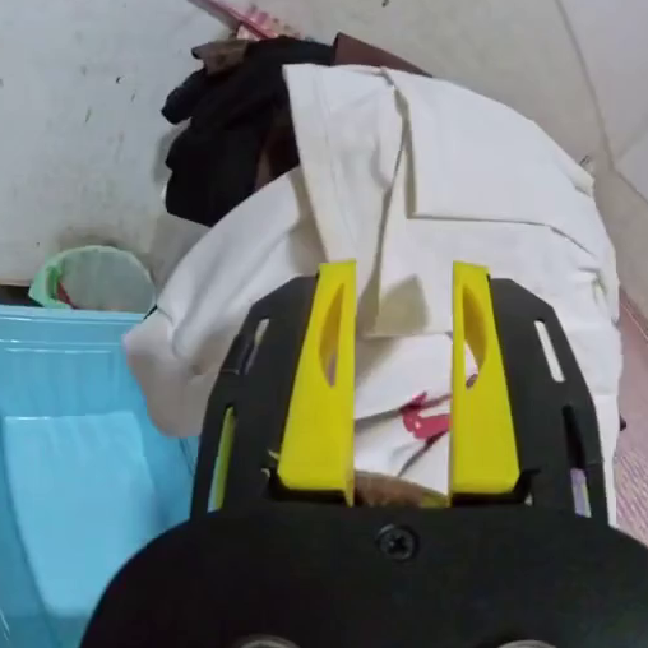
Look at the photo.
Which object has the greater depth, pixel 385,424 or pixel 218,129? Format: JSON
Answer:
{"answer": "pixel 218,129"}
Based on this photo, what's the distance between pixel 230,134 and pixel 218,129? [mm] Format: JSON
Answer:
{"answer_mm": 21}
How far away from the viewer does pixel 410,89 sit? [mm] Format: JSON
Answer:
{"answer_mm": 239}
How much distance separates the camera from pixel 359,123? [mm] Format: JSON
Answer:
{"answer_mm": 231}
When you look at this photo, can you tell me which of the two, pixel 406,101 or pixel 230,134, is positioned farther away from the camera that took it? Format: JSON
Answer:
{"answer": "pixel 230,134"}
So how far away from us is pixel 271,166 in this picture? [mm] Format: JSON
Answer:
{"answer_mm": 280}
